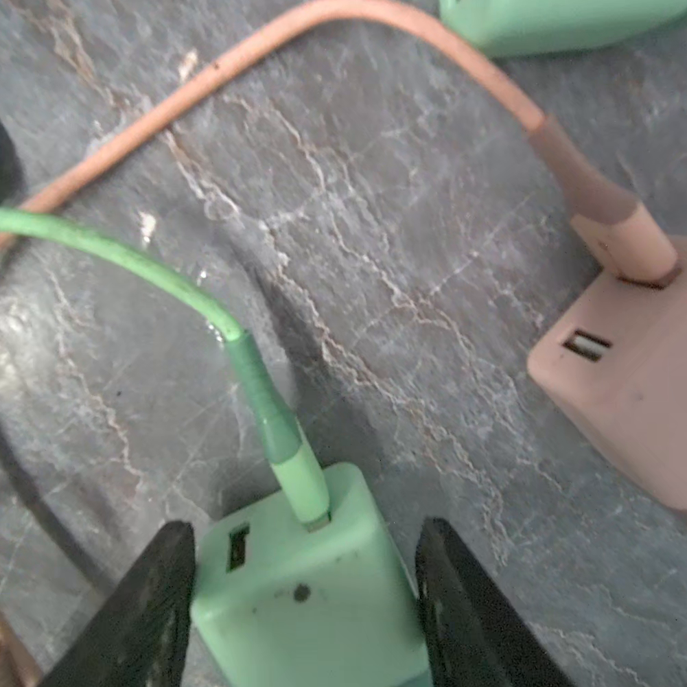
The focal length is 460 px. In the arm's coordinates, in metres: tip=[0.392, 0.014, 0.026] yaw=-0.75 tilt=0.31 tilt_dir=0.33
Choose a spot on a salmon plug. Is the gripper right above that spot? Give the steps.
Salmon plug: pixel (686, 389)
Where the gripper would land: (310, 559)
Error right in the picture: about 0.071 m
Error up in the picture: about 0.035 m
Picture right, in the arm's axes = (cos(yaw), sin(yaw)) = (cos(-0.75), sin(-0.75)) = (0.732, -0.682)
Picture up, in the arm's axes = (-sin(yaw), cos(yaw)) = (0.682, 0.732)
Move = error right * picture right + error up * picture up = 0.071 * (0.732, -0.682) + 0.035 * (0.682, 0.732) = (0.076, -0.023) m
Target = tip + move = (0.392, 0.014) + (0.076, -0.023) = (0.468, -0.009) m
Distance to move = sqrt(0.076^2 + (-0.023)^2) = 0.079 m
Lined up (within 0.02 m)? 0.079 >= 0.02, so no
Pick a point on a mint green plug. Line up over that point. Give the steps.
Mint green plug: pixel (302, 609)
Where the gripper would land: (310, 559)
Error right in the picture: about -0.004 m
Error up in the picture: about 0.003 m
Picture right, in the arm's axes = (cos(yaw), sin(yaw)) = (cos(-0.75), sin(-0.75)) = (0.732, -0.682)
Picture up, in the arm's axes = (-sin(yaw), cos(yaw)) = (0.682, 0.732)
Move = error right * picture right + error up * picture up = -0.004 * (0.732, -0.682) + 0.003 * (0.682, 0.732) = (-0.001, 0.005) m
Target = tip + move = (0.392, 0.014) + (-0.001, 0.005) = (0.391, 0.019) m
Distance to move = sqrt((-0.001)^2 + 0.005^2) = 0.005 m
Lined up already (within 0.02 m)? 0.005 < 0.02, so yes
